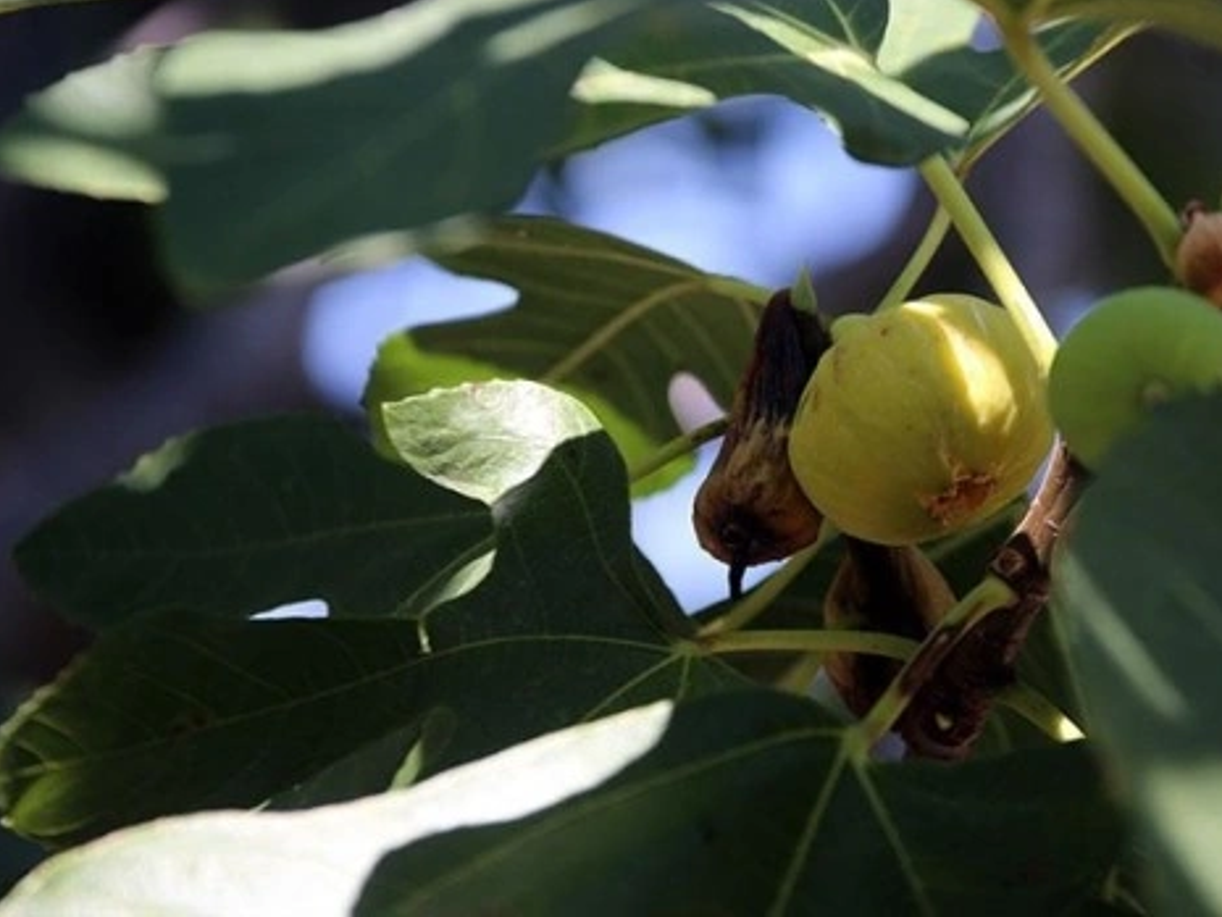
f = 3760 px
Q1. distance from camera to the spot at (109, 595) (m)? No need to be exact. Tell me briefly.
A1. The spot at (109, 595) sits about 0.71 m away.

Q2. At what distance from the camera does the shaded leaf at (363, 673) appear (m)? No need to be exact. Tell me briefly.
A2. It's about 0.62 m away.

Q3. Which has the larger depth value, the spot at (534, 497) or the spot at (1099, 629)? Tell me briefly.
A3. I'd go with the spot at (534, 497).

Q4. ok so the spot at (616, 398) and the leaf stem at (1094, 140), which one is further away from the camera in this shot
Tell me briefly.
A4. The spot at (616, 398) is more distant.

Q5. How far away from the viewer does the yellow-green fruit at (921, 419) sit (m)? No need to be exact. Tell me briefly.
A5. Its depth is about 0.59 m.

